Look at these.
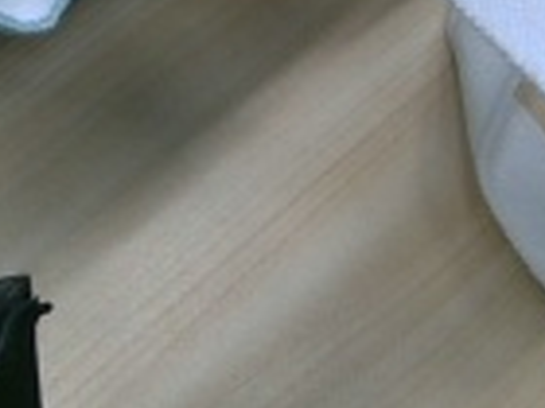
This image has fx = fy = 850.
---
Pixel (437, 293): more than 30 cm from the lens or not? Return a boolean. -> False
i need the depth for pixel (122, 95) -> Approximately 18 cm
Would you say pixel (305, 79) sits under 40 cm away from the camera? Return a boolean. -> True
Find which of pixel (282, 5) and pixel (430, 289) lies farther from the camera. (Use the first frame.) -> Pixel (282, 5)
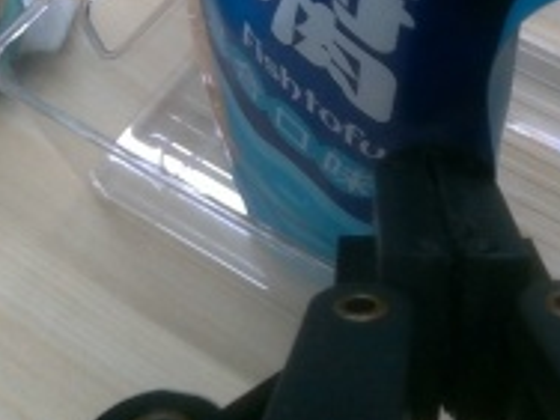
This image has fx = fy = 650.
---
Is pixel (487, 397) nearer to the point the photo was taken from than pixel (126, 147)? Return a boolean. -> True
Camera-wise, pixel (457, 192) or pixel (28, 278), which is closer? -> Pixel (457, 192)
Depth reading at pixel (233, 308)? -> Approximately 23 cm
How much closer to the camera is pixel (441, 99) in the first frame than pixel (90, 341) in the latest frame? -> 5 cm
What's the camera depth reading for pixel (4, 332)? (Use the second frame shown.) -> Approximately 23 cm
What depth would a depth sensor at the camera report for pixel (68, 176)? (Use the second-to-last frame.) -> Approximately 18 cm
